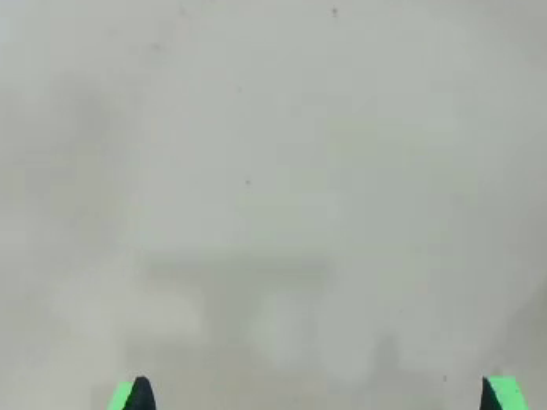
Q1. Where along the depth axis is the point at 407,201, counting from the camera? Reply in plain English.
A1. From the lens, the point at 407,201 is about 264 mm away.

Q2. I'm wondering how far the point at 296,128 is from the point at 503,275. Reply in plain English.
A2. From the point at 503,275 to the point at 296,128 it is 124 mm.

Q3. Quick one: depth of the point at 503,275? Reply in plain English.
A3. Along the camera's viewing axis, the point at 503,275 is 263 mm out.

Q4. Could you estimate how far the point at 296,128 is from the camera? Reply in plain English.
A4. The camera's distance to the point at 296,128 comes out to 265 mm.

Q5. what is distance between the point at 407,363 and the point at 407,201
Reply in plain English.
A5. A string stretched from the point at 407,363 to the point at 407,201 would measure 76 mm.

